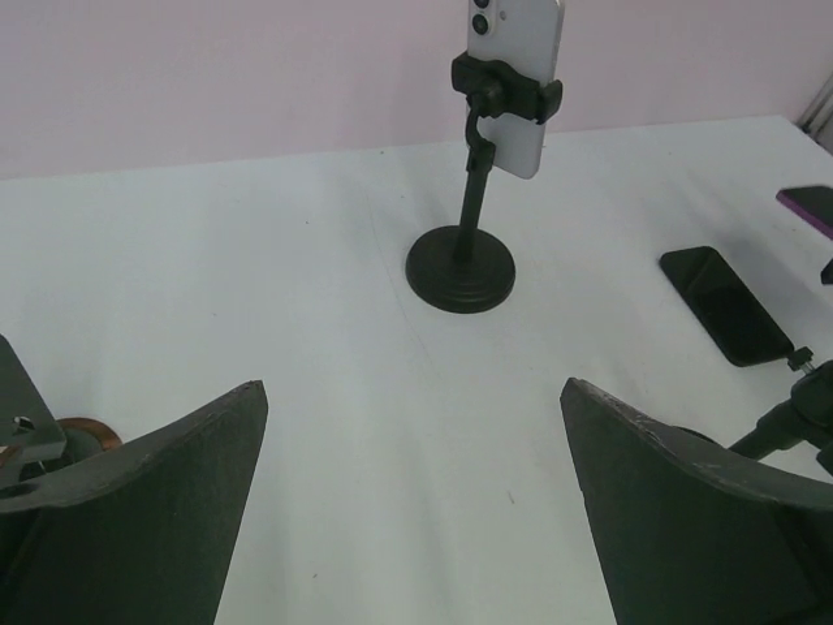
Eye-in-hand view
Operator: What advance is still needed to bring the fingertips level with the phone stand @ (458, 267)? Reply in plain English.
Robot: Estimated 281 mm.
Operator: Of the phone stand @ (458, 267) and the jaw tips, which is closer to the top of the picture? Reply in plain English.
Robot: The phone stand @ (458, 267) is closer to the top edge than the jaw tips.
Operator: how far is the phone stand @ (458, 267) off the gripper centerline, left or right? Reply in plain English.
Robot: About 41 mm to the right, I think.
